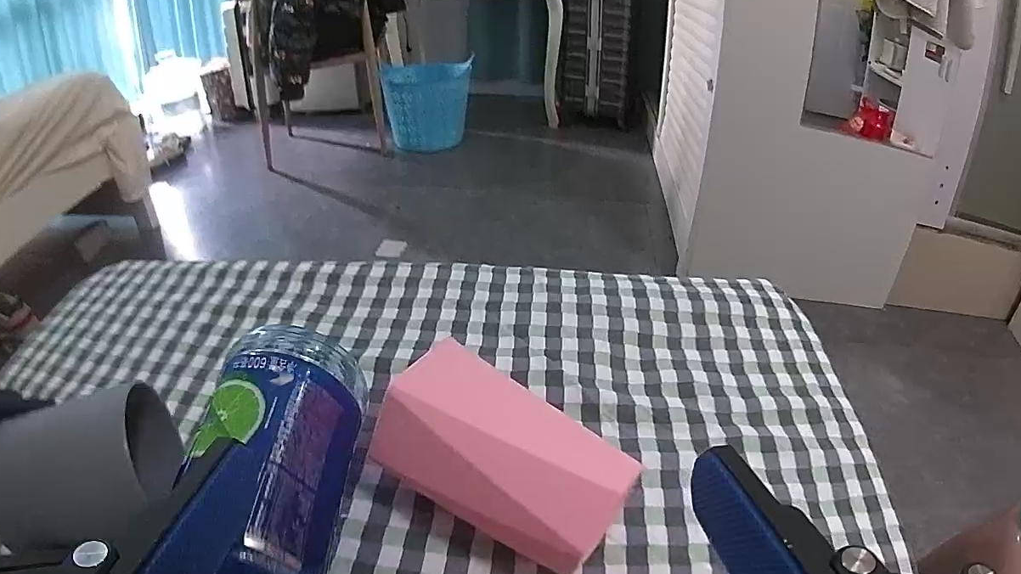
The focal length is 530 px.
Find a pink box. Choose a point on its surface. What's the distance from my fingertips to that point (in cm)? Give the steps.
Where the fingertips would meet: at (480, 438), depth ≈ 12.9 cm
Pink box: at (459, 430), depth ≈ 18.8 cm
Ahead = object depth - fingertip depth = 18.8 - 12.9 = 5.9 cm
Right of the fingertips ≈ -0.7 cm
Down from the fingertips ≈ 1.4 cm
Total distance = √(ahead² + right² + down²) = √(5.9² + (-0.7)² + 1.4²) = 6.1 cm
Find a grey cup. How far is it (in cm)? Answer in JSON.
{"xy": [59, 475], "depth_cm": 15.6}
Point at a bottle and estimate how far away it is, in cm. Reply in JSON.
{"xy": [290, 396], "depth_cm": 19.1}
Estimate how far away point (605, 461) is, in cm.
18.1
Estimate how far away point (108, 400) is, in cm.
17.6
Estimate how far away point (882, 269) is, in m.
1.034
